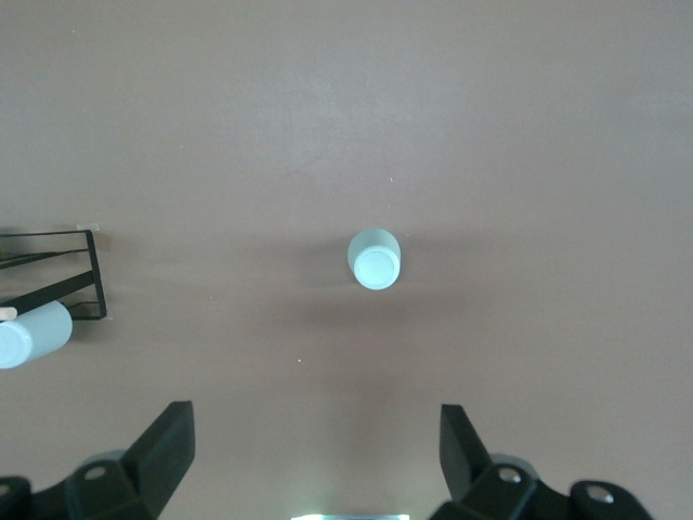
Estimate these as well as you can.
**how far forward must the claw go to be level with the light blue cup @ (374, 255)**
0.341 metres

**Do I correct left or right to get aligned with the light blue cup @ (374, 255)?**
right

